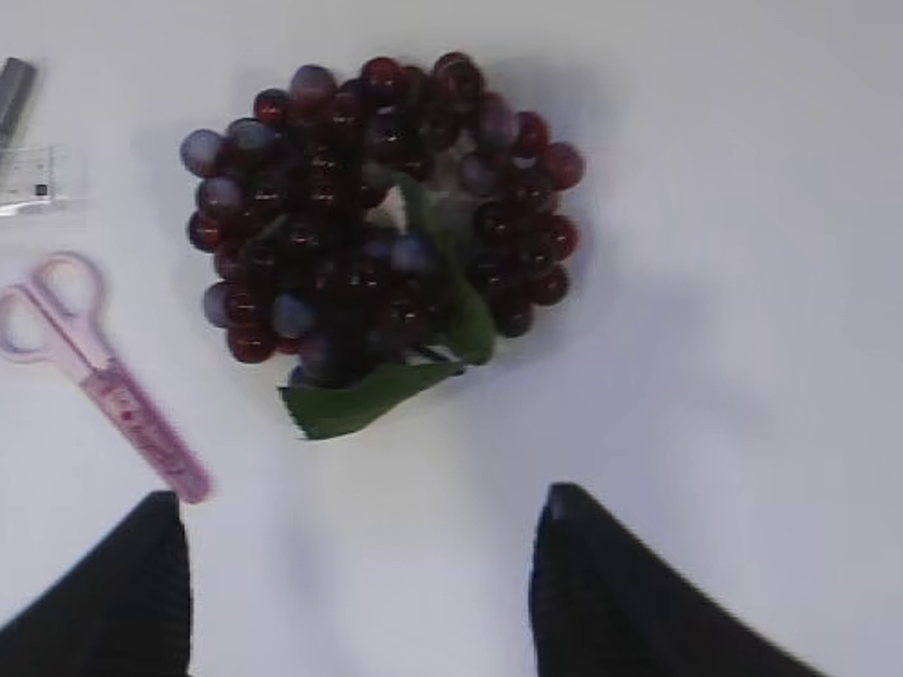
Would moving the grape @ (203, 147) left or right bring it to the horizontal centre of the image?
[A] left [B] right

B

In this photo, is the gripper on the right or the left side of the pink scissors?
[A] right [B] left

A

With respect to the picture, does the grape head down or up to reach the pink scissors?
[A] up [B] down

B

Does a 40 cm forward stroke of the gripper carry the fingertips past the grape?
[A] Yes [B] No

A

